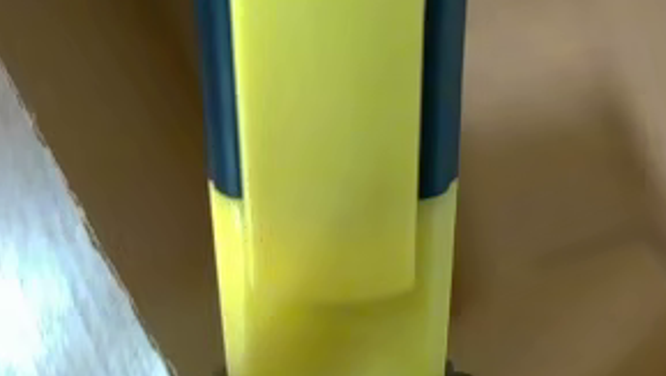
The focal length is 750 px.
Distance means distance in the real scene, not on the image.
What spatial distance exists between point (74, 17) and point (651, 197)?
19.4 centimetres

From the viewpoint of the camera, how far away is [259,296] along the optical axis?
0.072m

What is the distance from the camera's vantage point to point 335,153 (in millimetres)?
67

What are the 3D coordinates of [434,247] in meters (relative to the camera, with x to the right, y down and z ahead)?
(0.010, 0.006, 0.072)

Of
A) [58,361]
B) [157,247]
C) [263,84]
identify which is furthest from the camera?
[58,361]

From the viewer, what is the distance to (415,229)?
7.0 centimetres

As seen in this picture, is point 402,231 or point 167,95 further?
point 167,95

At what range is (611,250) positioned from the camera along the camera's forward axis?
0.265 m

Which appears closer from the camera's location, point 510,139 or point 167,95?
point 167,95

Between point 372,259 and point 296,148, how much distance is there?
0.013 meters

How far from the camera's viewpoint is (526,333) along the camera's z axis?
0.255 meters

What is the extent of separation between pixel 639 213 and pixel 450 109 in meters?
0.216

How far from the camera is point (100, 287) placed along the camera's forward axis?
282mm

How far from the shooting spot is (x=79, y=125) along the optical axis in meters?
0.169

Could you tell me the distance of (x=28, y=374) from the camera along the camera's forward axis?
30.0 cm

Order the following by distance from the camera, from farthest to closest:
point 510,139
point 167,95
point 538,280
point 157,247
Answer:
point 538,280 > point 510,139 > point 167,95 > point 157,247

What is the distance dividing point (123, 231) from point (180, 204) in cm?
3.8

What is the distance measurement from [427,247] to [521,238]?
202 millimetres

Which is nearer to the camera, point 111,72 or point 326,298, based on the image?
point 326,298

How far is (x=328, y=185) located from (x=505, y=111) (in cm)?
19.0

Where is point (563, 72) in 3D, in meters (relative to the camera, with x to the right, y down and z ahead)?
(0.075, -0.038, 0.240)

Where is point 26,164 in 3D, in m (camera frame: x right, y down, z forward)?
(-0.107, -0.008, 0.263)

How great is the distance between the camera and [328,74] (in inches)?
2.52
